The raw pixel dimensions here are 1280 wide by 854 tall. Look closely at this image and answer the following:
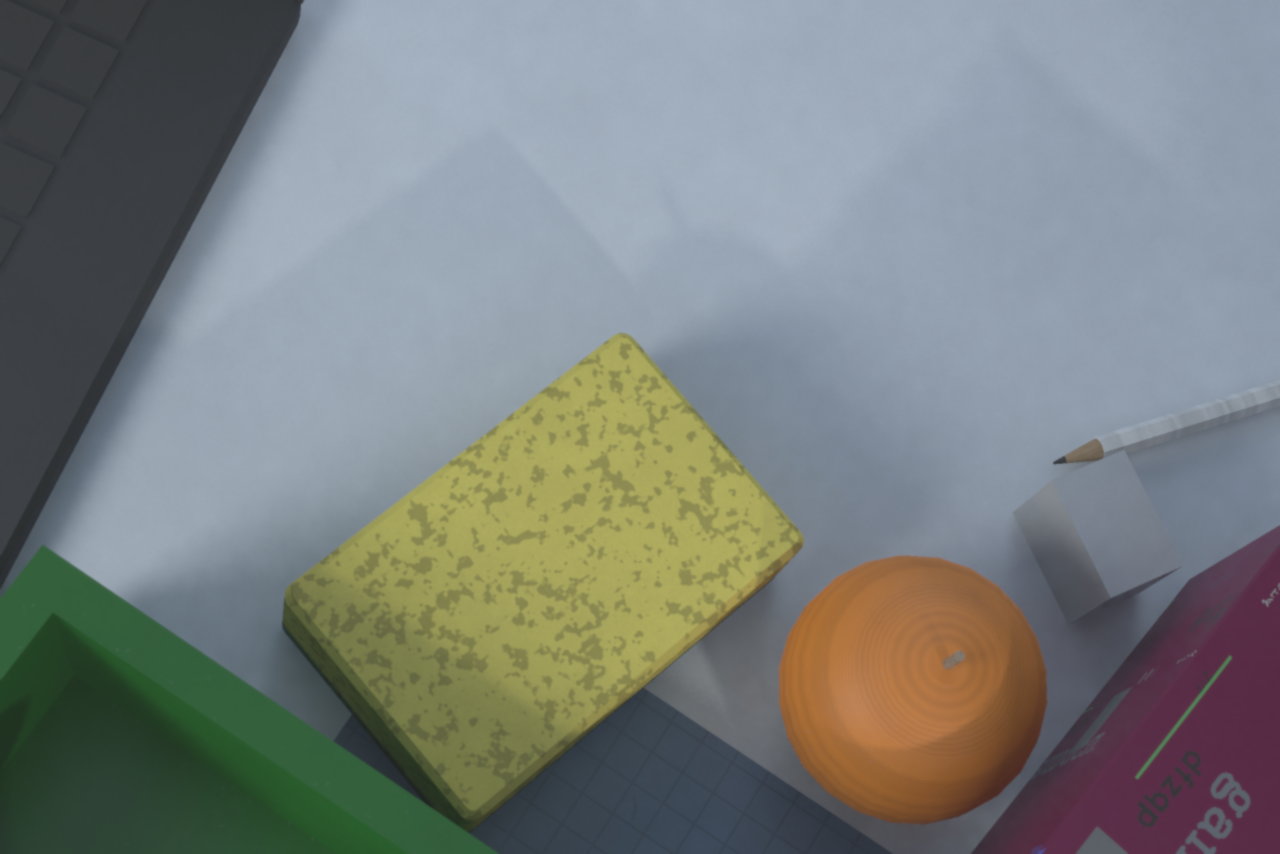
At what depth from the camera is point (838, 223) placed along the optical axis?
2.163ft

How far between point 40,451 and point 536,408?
127 mm

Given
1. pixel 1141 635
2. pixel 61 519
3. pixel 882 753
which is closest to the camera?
pixel 882 753

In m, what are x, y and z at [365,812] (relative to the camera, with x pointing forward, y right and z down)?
(0.514, -0.061, 0.086)

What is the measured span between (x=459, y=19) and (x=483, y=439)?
0.140m

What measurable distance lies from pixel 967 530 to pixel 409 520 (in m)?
0.161

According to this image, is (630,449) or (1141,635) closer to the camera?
(630,449)

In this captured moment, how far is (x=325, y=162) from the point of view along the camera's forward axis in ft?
2.096

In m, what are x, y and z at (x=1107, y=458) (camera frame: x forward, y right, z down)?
(0.616, 0.125, 0.008)

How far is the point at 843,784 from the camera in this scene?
571 mm

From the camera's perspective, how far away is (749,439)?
63.5 centimetres

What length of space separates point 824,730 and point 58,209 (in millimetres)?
242

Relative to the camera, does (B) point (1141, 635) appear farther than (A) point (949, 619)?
Yes

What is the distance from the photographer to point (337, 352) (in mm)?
623

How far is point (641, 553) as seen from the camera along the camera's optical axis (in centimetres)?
58.3

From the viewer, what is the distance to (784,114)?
667mm

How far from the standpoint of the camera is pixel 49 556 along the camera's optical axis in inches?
20.43
